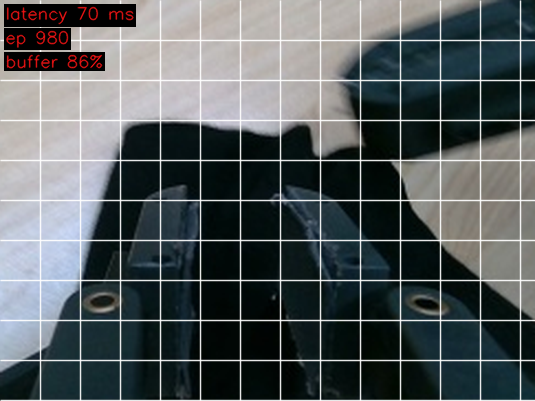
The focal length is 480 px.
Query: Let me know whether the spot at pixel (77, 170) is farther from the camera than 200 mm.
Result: no
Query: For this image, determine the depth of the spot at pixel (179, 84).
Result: about 188 mm
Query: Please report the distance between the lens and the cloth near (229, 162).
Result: about 167 mm
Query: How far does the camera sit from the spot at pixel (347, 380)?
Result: about 79 mm
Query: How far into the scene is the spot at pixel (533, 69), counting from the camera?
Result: about 98 mm
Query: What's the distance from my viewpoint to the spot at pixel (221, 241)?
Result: about 135 mm
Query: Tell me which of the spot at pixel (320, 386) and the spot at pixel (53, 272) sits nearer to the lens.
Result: the spot at pixel (320, 386)
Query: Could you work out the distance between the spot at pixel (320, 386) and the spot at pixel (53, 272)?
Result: about 90 mm
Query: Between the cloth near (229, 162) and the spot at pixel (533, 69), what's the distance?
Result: about 94 mm
